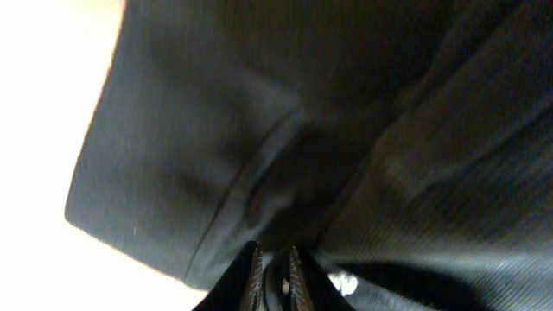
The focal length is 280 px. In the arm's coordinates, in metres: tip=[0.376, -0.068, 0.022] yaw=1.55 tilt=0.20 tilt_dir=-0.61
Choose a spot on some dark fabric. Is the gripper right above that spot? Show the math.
Dark fabric: pixel (329, 125)
Spot straight below the gripper: (280, 218)
Error right in the image ≈ 0.014 m
Error up in the image ≈ 0.037 m
Image right, in the arm's axes = (cos(yaw), sin(yaw)) = (cos(1.55), sin(1.55)) = (0.021, 1.000)
Image up, in the arm's axes = (-sin(yaw), cos(yaw)) = (-1.000, 0.021)
Move = error right * image right + error up * image up = 0.014 * (0.021, 1.000) + 0.037 * (-1.000, 0.021) = (-0.037, 0.015) m
Target = tip + move = (0.376, -0.068) + (-0.037, 0.015) = (0.339, -0.053) m
Distance to move = sqrt((-0.037)^2 + 0.015^2) = 0.040 m
Lined up (within 0.02 m)? 0.040 >= 0.02, so no
